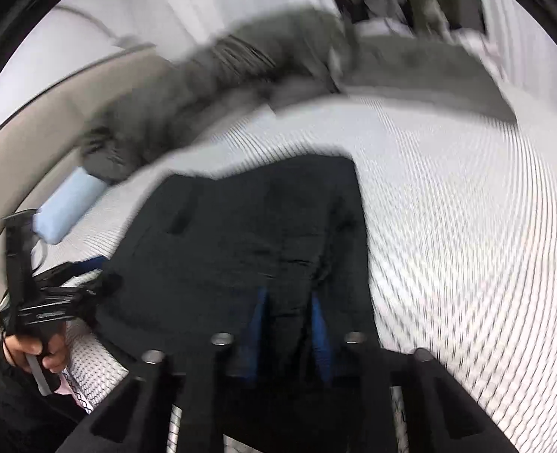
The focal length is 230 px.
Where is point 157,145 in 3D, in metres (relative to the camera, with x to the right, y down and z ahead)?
(-0.421, -0.287, 0.690)

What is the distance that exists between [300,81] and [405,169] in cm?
54.1

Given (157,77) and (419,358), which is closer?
(419,358)

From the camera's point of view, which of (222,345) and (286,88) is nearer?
(222,345)

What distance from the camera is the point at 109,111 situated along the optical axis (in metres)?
0.727

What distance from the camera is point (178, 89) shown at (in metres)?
0.622

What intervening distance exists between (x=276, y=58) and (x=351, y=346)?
0.887m

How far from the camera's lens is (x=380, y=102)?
1.714 ft

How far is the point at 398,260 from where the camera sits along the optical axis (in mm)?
203

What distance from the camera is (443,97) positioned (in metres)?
0.420

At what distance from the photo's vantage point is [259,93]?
71.8 centimetres

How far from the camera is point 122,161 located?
74.6cm

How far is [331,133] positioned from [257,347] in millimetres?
484

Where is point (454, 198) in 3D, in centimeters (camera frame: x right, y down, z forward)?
(23.0, -4.1, 23.6)

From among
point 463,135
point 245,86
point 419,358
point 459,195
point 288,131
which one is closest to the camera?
point 419,358

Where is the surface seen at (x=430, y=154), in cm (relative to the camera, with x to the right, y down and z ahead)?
(25.7, -12.7, 31.6)

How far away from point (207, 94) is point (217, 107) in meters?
0.065

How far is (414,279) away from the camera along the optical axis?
0.183m

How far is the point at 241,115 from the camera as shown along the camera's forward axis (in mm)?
687

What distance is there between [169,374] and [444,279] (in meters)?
0.226

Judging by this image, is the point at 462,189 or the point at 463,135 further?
the point at 463,135

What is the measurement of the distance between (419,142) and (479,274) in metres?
0.286

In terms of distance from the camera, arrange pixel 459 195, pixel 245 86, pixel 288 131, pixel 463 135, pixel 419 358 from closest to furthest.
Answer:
1. pixel 419 358
2. pixel 459 195
3. pixel 463 135
4. pixel 288 131
5. pixel 245 86
